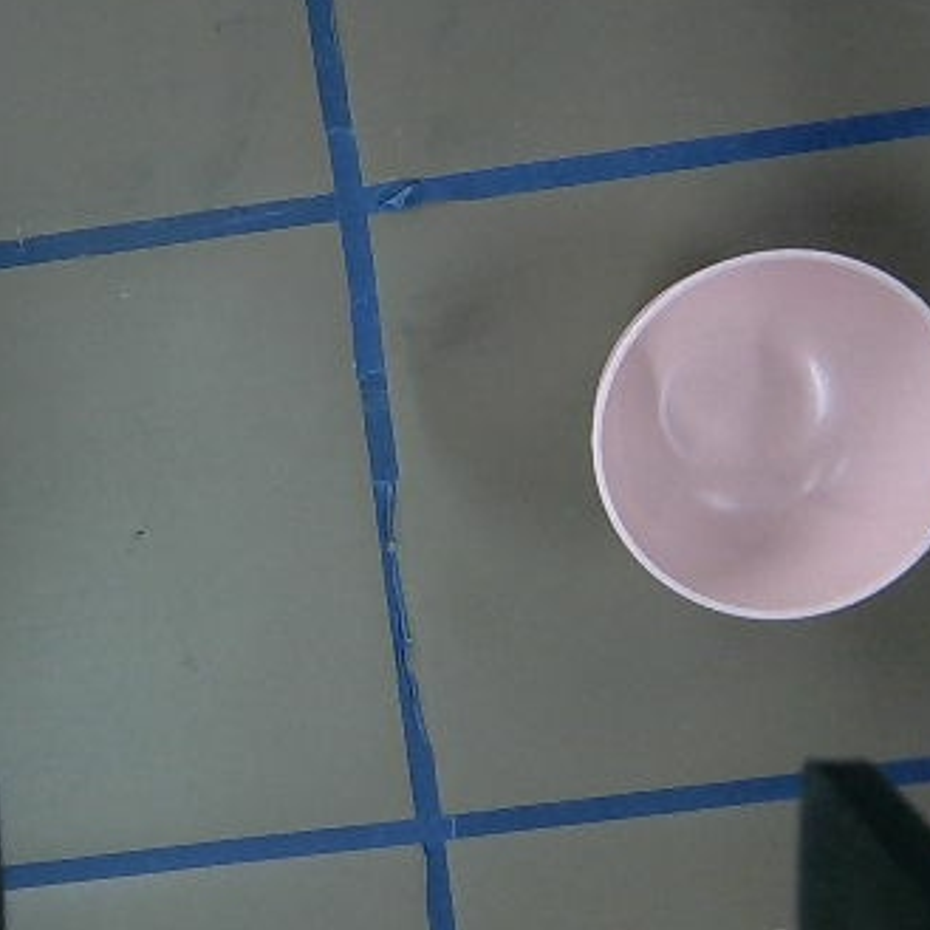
Q: Would a 46 centimeters advance of the TCP along its approach vector fall short of the bowl at (781, 436)? Reply YES or NO.
A: NO.
Q: Measure the sideways offset of the bowl at (781, 436) from the jaws. I need it in centimetres.
A: 15.5 centimeters right.
